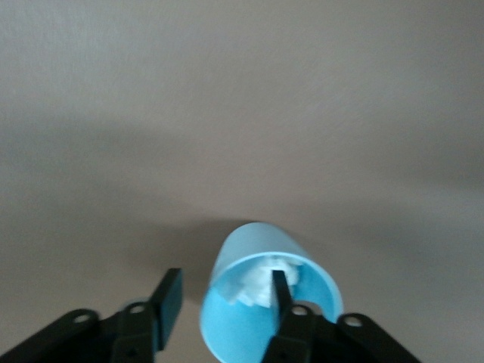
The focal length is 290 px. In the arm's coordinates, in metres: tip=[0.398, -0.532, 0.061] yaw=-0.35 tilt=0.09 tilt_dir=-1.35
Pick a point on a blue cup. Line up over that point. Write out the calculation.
Blue cup: pixel (237, 328)
Going straight down, the gripper lands at: (226, 277)
Gap right in the picture ≈ 0.006 m
Gap up in the picture ≈ -0.028 m
Picture right, in the arm's axes = (cos(yaw), sin(yaw)) = (cos(-0.35), sin(-0.35)) = (0.939, -0.343)
Picture up, in the arm's axes = (-sin(yaw), cos(yaw)) = (0.343, 0.939)
Move = gap right * picture right + gap up * picture up = 0.006 * (0.939, -0.343) + (-0.028) * (0.343, 0.939) = (-0.004, -0.028) m
Goal = tip + move = (0.398, -0.532) + (-0.004, -0.028) = (0.394, -0.560) m
Length of the move = sqrt((-0.004)^2 + (-0.028)^2) = 0.028 m
Lined up before the move (within 0.02 m)? 0.028 >= 0.02, so no
